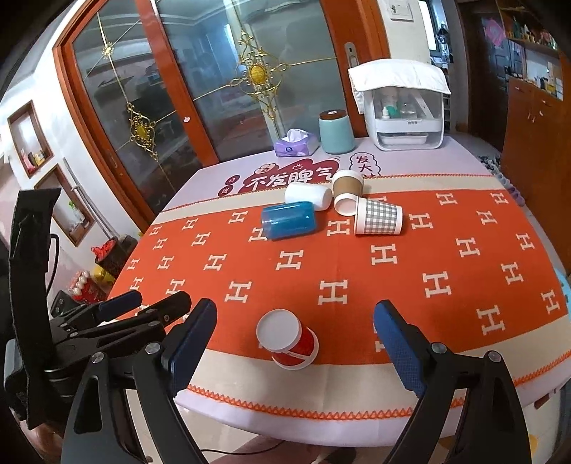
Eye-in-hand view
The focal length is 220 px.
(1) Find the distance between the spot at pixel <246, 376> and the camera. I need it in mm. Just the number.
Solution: 279
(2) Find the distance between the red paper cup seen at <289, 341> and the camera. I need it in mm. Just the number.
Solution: 233
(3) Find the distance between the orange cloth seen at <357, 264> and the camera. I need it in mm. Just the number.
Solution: 374
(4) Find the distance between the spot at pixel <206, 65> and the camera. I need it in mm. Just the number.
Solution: 680
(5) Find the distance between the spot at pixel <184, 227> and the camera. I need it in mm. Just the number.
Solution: 643
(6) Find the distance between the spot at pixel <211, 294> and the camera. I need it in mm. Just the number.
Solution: 419
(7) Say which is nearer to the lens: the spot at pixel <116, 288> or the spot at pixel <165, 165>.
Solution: spot at pixel <116, 288>
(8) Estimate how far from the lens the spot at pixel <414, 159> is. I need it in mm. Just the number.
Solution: 581
